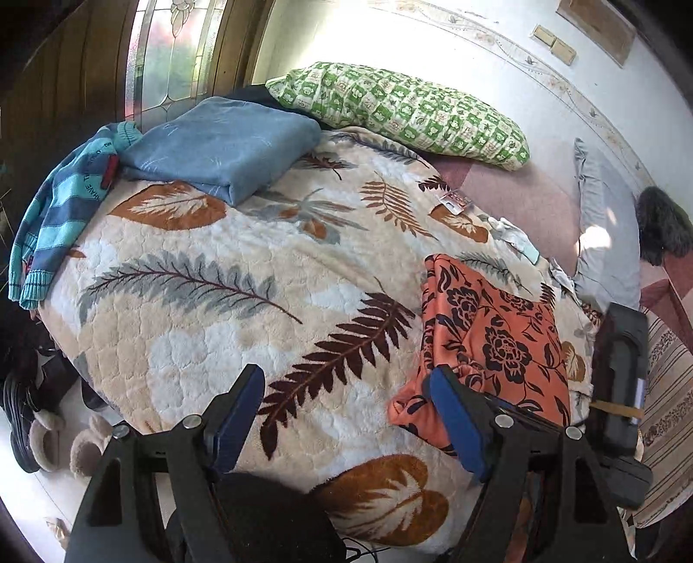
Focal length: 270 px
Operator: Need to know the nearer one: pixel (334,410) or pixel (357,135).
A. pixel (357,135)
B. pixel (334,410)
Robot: B. pixel (334,410)
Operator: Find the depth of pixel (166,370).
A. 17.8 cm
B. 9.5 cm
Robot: A. 17.8 cm
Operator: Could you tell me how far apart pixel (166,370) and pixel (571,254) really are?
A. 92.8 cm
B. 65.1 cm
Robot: A. 92.8 cm
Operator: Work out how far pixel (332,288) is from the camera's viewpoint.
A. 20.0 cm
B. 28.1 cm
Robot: B. 28.1 cm
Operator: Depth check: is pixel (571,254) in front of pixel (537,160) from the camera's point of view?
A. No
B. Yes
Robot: B. Yes
